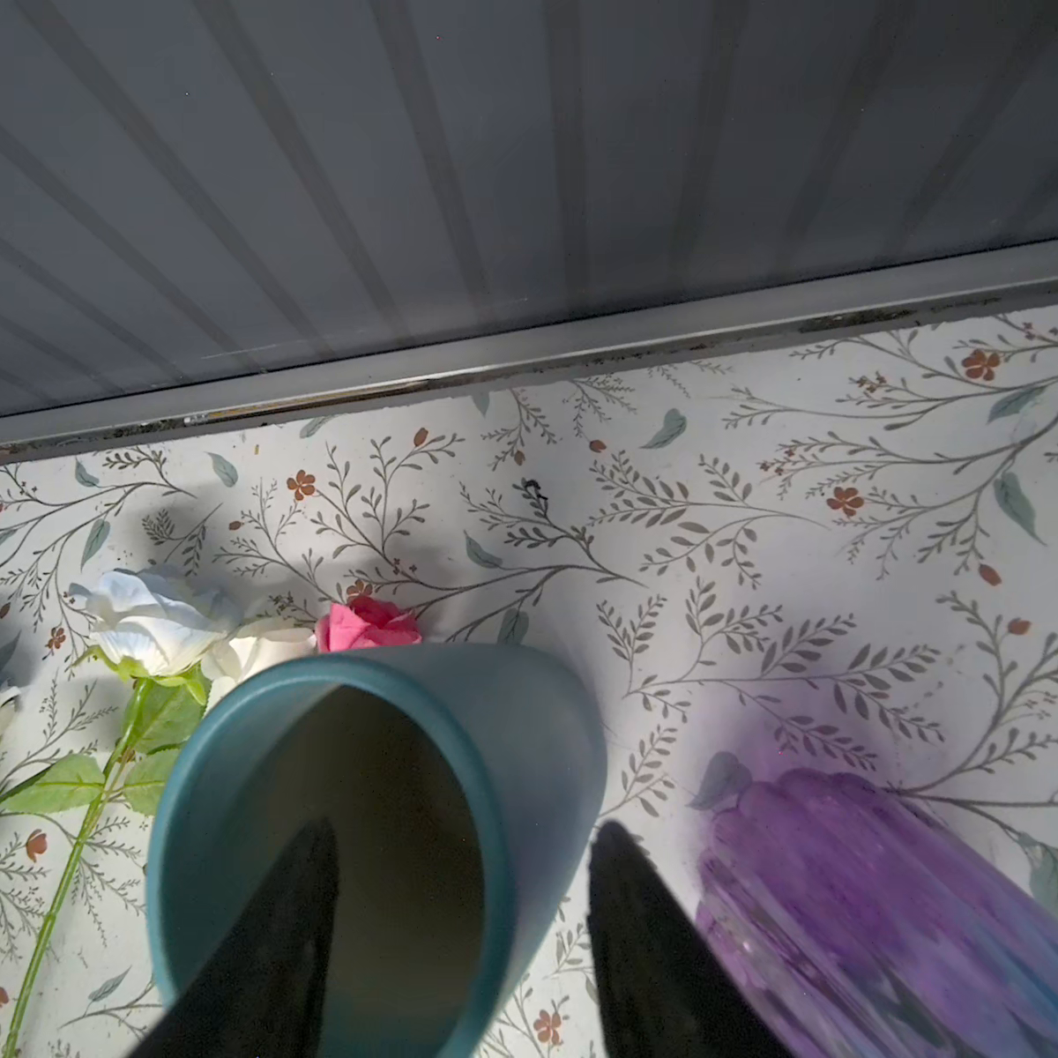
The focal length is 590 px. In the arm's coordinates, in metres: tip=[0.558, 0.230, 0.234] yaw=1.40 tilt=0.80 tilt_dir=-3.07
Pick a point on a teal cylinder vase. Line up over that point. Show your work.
Teal cylinder vase: pixel (485, 765)
Spot straight below the gripper: (463, 848)
Error right in the image ~ 0.004 m
Error up in the image ~ 0.012 m
Image right, in the arm's axes = (cos(yaw), sin(yaw)) = (cos(1.40), sin(1.40)) = (0.170, 0.985)
Image up, in the arm's axes = (-sin(yaw), cos(yaw)) = (-0.985, 0.170)
Move = error right * image right + error up * image up = 0.004 * (0.170, 0.985) + 0.012 * (-0.985, 0.170) = (-0.011, 0.006) m
Target = tip + move = (0.558, 0.230) + (-0.011, 0.006) = (0.547, 0.236) m
Length of the move = sqrt((-0.011)**2 + 0.006**2) = 0.013 m
Lined up before moving (within 0.02 m)? 0.013 < 0.02, so yes
